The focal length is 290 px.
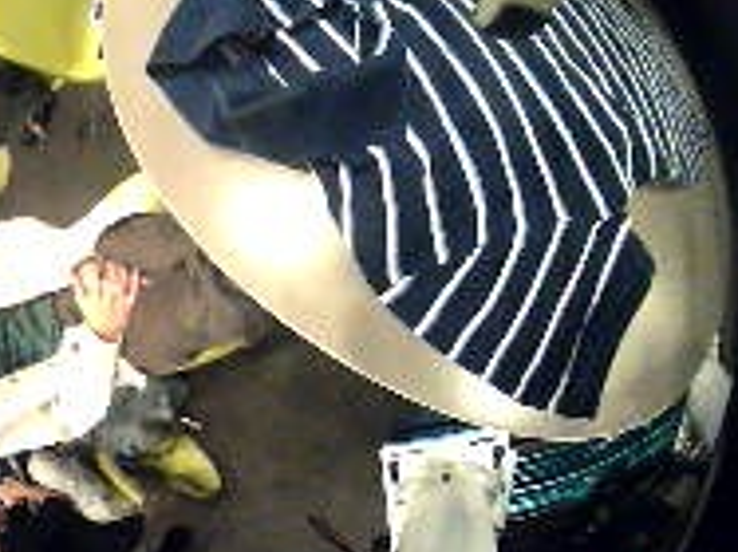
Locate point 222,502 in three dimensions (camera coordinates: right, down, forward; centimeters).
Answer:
(-62.1, 119.2, 114.7)

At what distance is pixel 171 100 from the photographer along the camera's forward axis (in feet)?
0.636

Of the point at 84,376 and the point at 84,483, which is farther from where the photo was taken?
the point at 84,483

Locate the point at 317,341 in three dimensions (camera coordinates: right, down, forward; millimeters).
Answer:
(-36, 49, 221)

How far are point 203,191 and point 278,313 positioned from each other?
0.119 m

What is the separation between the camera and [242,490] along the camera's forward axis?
1131 mm

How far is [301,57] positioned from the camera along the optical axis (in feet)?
0.627

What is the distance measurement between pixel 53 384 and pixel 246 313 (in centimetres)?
49.6

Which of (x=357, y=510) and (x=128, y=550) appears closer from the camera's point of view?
(x=128, y=550)

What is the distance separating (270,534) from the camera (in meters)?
1.138

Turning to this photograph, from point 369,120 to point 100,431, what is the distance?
52.32 inches

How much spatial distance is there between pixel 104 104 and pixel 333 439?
191.8 centimetres

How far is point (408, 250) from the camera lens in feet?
0.646

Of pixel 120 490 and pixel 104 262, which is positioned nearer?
pixel 104 262

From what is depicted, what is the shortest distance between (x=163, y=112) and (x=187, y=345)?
1.134 ft

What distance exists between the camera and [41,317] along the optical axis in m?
0.336

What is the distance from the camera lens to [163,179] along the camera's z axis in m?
0.212

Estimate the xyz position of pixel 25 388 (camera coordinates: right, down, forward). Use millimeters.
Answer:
(-645, 232, 281)

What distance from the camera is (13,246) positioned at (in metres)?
0.308

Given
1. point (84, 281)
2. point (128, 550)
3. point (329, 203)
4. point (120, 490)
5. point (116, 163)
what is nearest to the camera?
point (329, 203)

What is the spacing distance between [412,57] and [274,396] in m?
1.152

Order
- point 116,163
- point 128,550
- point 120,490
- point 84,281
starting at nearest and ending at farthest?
point 84,281 → point 128,550 → point 120,490 → point 116,163

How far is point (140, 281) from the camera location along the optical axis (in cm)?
40.0
